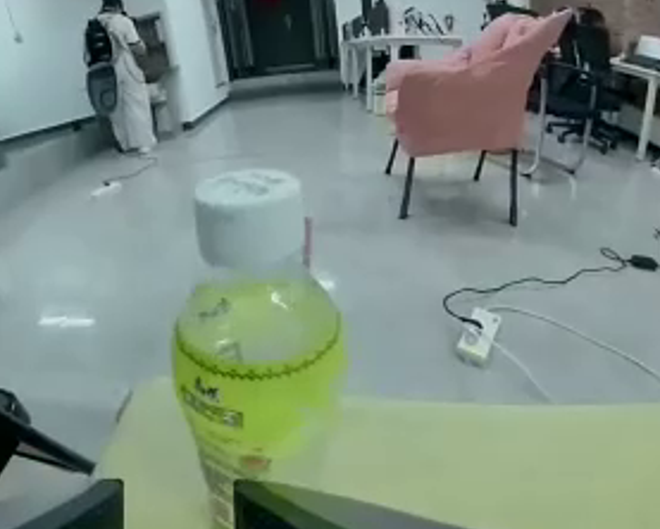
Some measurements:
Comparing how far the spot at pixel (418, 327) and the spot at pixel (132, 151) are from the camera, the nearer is the spot at pixel (418, 327).
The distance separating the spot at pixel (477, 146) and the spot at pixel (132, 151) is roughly 2.8 m.
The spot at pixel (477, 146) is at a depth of 1.5 m.
